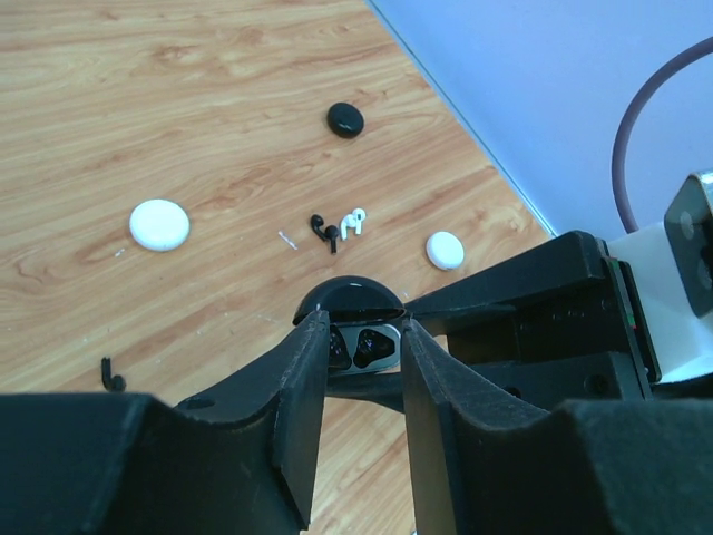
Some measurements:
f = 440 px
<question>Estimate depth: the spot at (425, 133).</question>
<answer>63.3 centimeters or so.</answer>
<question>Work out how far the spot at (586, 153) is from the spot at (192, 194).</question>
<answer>Somewhere around 57.3 centimeters.</answer>
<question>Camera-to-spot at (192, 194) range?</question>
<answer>I'd say 43.0 centimeters.</answer>
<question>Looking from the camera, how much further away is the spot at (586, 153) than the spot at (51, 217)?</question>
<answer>by 29.9 centimeters</answer>
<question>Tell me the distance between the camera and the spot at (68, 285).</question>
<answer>Depth: 34.8 centimeters.</answer>
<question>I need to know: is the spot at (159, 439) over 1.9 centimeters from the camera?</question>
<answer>Yes.</answer>
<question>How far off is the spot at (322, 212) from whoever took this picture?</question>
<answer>Maybe 49.1 centimeters.</answer>
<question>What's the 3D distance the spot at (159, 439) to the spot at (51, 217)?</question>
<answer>Approximately 41.3 centimeters.</answer>
